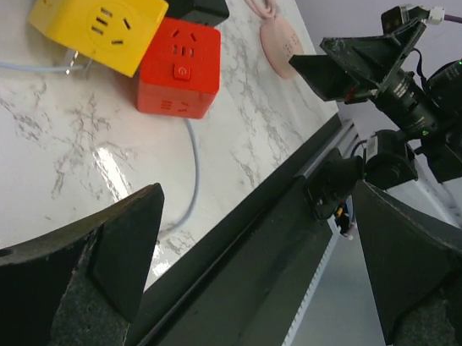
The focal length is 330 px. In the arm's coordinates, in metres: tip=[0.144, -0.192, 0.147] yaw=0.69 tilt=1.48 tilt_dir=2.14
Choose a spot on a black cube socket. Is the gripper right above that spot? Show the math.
Black cube socket: pixel (196, 1)
Going straight down, the gripper lands at: (93, 239)
Error right in the image ≈ 0.008 m
Error up in the image ≈ 0.209 m
Image right, in the arm's axes = (cos(yaw), sin(yaw)) = (cos(0.69), sin(0.69)) = (0.771, 0.637)
Image up, in the arm's axes = (-sin(yaw), cos(yaw)) = (-0.637, 0.771)
Move = error right × image right + error up × image up = 0.008 × (0.771, 0.637) + 0.209 × (-0.637, 0.771) = (-0.127, 0.166) m
Goal = tip + move = (0.144, -0.192) + (-0.127, 0.166) = (0.017, -0.026) m
Distance to move = √((-0.127)² + 0.166²) = 0.209 m
Lined up (within 0.02 m)? 0.209 ≥ 0.02, so no
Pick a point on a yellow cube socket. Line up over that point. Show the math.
Yellow cube socket: pixel (92, 8)
Going straight down, the gripper lands at: (93, 239)
Error right in the image ≈ -0.069 m
Error up in the image ≈ 0.113 m
Image right, in the arm's axes = (cos(yaw), sin(yaw)) = (cos(0.69), sin(0.69)) = (0.771, 0.637)
Image up, in the arm's axes = (-sin(yaw), cos(yaw)) = (-0.637, 0.771)
Move = error right × image right + error up × image up = -0.069 × (0.771, 0.637) + 0.113 × (-0.637, 0.771) = (-0.125, 0.043) m
Goal = tip + move = (0.144, -0.192) + (-0.125, 0.043) = (0.019, -0.149) m
Distance to move = √((-0.125)² + 0.043²) = 0.132 m
Lined up already (within 0.02 m)? 0.132 ≥ 0.02, so no
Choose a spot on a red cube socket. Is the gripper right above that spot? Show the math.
Red cube socket: pixel (179, 75)
Going straight down, the gripper lands at: (93, 239)
Error right in the image ≈ 0.000 m
Error up in the image ≈ 0.108 m
Image right, in the arm's axes = (cos(yaw), sin(yaw)) = (cos(0.69), sin(0.69)) = (0.771, 0.637)
Image up, in the arm's axes = (-sin(yaw), cos(yaw)) = (-0.637, 0.771)
Move = error right × image right + error up × image up = 0.000 × (0.771, 0.637) + 0.108 × (-0.637, 0.771) = (-0.069, 0.083) m
Goal = tip + move = (0.144, -0.192) + (-0.069, 0.083) = (0.075, -0.109) m
Distance to move = √((-0.069)² + 0.083²) = 0.108 m
Lined up (within 0.02 m)? 0.108 ≥ 0.02, so no
